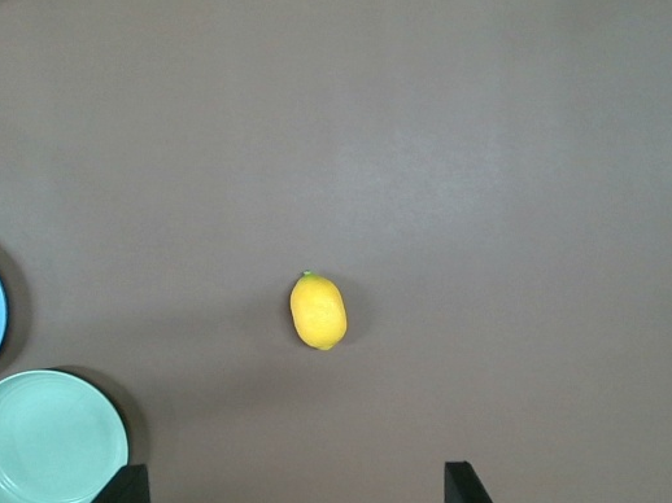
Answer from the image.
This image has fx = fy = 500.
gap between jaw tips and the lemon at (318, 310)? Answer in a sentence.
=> The lemon at (318, 310) lies roughly 377 millimeters from the fingertips.
